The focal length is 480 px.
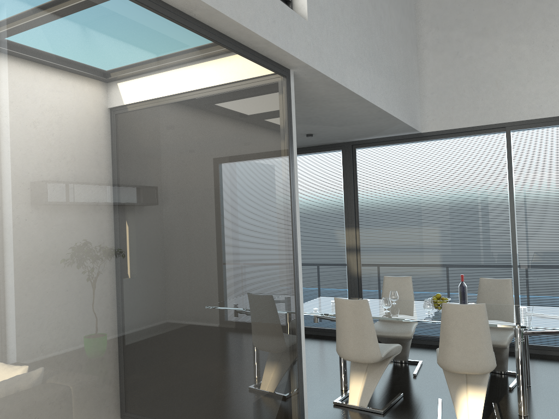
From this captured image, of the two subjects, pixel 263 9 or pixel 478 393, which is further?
pixel 478 393

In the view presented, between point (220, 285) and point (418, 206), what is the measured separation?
4.25 metres

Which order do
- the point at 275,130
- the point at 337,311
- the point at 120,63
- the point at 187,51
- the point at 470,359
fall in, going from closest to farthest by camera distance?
1. the point at 120,63
2. the point at 187,51
3. the point at 275,130
4. the point at 470,359
5. the point at 337,311

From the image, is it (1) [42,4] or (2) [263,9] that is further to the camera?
(2) [263,9]

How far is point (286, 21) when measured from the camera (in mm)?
3011

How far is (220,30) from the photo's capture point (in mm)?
2620

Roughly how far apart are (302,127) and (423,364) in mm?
2961

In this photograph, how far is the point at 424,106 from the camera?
617cm

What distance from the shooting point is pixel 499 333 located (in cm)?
468

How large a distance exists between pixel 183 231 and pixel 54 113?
0.81 m

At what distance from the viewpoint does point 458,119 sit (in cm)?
598

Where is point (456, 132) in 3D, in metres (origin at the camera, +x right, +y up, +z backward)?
(2.20, 0.95, -6.01)

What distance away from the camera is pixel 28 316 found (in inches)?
63.2

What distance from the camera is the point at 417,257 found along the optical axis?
6.25 meters

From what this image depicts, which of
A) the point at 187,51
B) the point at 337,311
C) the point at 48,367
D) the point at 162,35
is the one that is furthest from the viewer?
the point at 337,311

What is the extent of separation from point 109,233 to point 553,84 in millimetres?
5404

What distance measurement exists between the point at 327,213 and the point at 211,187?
14.6 feet

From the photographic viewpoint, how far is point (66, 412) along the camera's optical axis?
1.71m

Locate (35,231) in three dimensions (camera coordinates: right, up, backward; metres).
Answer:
(-0.83, -0.07, -1.64)

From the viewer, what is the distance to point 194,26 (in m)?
2.44

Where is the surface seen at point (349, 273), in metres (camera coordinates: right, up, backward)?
(0.96, -0.88, -6.67)

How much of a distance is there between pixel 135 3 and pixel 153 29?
13cm

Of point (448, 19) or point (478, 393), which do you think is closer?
point (478, 393)
